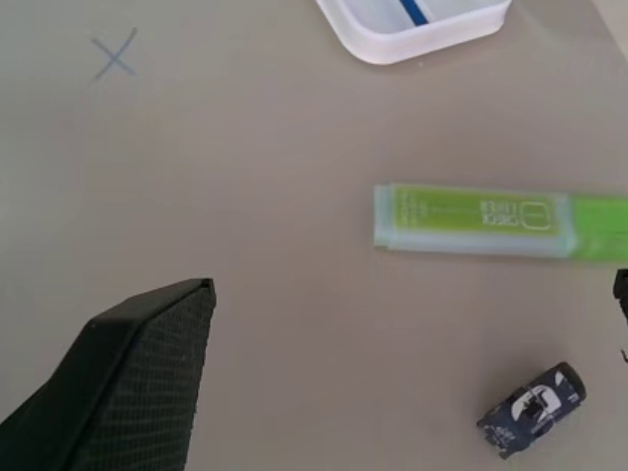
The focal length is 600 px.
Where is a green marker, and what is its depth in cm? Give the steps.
Pixel: (415, 218)
Edges: (514, 255), (518, 193)
Size in pixels = √((518 − 514)² + (255 − 193)²) = 62 px
True size ≈ 2.7 cm
Depth = focal length × true size ÷ size in pixels = 600 × 2.7 ÷ 62 = 26.1 cm
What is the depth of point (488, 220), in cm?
25.2
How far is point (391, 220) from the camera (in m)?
0.249
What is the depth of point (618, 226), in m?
0.260
